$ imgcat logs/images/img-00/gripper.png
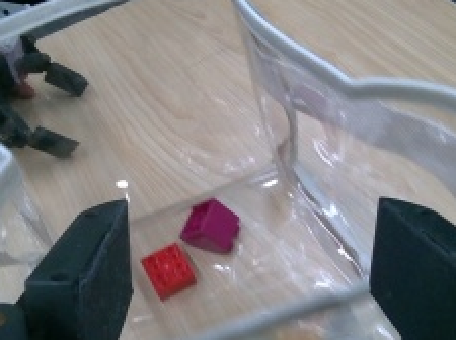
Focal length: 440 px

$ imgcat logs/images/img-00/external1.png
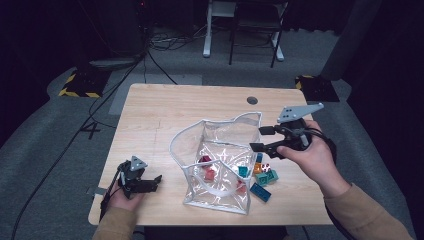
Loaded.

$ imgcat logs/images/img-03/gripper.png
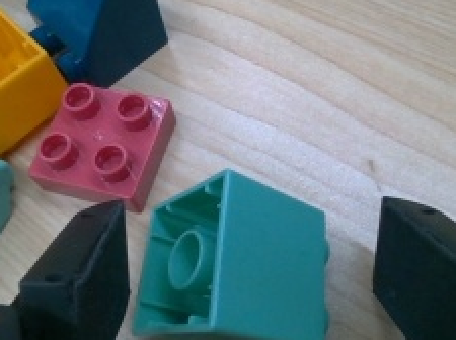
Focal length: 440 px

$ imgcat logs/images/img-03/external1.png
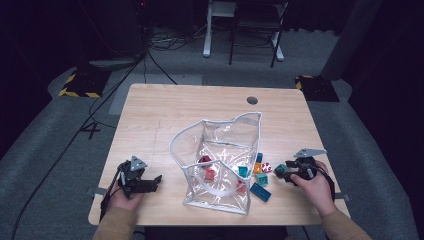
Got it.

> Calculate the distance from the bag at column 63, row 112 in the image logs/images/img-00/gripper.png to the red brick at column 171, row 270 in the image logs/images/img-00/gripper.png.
0.226 meters.
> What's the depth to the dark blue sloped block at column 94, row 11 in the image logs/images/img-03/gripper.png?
0.118 meters.
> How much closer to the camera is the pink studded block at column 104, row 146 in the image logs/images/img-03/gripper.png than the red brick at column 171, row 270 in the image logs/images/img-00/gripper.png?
0.216 meters.
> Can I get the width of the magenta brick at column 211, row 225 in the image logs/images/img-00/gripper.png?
0.043 meters.
